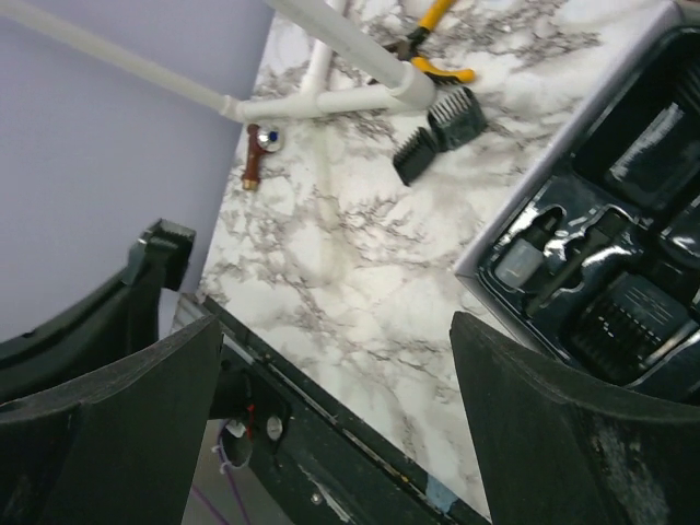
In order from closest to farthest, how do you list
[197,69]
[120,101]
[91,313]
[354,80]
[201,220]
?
1. [91,313]
2. [354,80]
3. [120,101]
4. [197,69]
5. [201,220]

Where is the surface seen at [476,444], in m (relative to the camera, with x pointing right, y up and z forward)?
(0.035, -0.051, 0.121)

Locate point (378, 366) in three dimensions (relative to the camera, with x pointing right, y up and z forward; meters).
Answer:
(0.026, -0.103, 0.434)

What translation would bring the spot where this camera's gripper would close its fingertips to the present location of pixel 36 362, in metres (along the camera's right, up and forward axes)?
(-0.167, -0.034, 0.084)

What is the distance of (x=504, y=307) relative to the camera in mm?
292

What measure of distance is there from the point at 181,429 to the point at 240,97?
75.6cm

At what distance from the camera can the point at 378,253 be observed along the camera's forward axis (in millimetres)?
457

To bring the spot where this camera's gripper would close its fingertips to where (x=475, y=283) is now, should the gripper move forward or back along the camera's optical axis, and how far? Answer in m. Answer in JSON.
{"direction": "forward", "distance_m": 0.160}

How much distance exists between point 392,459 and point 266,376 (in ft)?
0.72

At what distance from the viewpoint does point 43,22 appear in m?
0.50

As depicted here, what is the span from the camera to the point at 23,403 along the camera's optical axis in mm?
73

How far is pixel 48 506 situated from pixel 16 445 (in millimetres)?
15

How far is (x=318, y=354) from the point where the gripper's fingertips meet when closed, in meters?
0.36

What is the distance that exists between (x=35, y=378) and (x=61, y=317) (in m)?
0.05

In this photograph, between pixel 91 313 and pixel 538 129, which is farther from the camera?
pixel 538 129

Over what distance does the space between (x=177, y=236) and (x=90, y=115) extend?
0.47 m

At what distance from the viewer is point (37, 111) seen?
23.26 inches

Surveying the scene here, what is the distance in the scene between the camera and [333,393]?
47.5 cm

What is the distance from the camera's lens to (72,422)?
6.9cm

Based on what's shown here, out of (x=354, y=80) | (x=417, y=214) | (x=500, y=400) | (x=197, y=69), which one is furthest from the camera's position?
(x=197, y=69)

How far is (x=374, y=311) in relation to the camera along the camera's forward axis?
450 millimetres

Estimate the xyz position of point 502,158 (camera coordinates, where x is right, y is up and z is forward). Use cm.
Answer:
(12.9, 9.2, 37.0)

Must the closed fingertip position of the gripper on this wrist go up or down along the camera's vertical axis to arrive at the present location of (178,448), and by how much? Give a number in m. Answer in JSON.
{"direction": "down", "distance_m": 0.028}

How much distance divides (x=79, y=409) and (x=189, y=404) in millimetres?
49

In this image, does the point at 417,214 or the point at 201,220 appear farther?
the point at 201,220

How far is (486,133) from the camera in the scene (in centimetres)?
38.5
